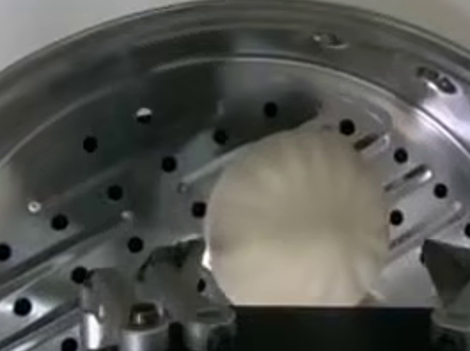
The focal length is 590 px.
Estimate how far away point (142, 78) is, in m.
0.25
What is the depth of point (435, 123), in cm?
25.9
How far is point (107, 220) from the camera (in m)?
0.24
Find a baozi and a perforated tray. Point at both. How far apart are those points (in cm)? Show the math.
Baozi: at (298, 215), depth ≈ 21.2 cm
Perforated tray: at (54, 247), depth ≈ 23.7 cm
Offset across the image ≈ 10.0 cm
Depth offset = 23.7 − 21.2 = 2.5 cm
Straight-line distance = √(offset across the image² + depth offset²) = √(10.0² + 2.5²) = 10.3 cm
